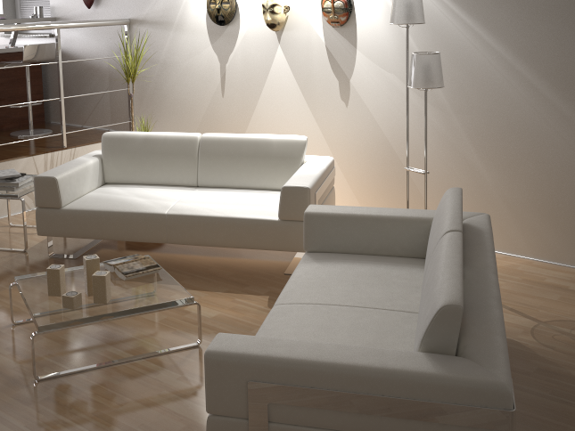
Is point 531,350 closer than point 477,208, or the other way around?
point 531,350

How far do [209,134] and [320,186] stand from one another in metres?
0.94

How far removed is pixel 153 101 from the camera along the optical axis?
22.2 ft

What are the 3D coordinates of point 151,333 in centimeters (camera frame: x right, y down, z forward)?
(-68, 58, 399)

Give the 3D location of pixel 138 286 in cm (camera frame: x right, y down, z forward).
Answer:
(-74, 35, 391)

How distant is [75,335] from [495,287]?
210cm

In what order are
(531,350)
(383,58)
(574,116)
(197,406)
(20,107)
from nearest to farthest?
1. (197,406)
2. (531,350)
3. (574,116)
4. (383,58)
5. (20,107)

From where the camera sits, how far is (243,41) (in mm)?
5984

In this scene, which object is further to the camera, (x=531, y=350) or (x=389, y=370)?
(x=531, y=350)

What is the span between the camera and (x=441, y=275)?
8.68 feet

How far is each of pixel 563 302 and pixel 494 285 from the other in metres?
1.56

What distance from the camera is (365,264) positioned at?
373 centimetres

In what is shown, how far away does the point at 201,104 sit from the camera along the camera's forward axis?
641cm

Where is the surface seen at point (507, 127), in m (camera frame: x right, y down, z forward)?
(1.35, -0.55, 4.89)

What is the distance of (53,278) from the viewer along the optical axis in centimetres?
376

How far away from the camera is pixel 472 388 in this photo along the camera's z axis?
230 cm

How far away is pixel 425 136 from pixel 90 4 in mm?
3792

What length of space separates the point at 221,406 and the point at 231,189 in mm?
2794

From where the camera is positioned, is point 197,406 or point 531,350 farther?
point 531,350

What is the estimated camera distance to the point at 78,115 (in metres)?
7.44

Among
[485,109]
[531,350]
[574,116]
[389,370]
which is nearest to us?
[389,370]

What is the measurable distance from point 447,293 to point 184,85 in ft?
14.5

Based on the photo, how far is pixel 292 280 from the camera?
3.60 m
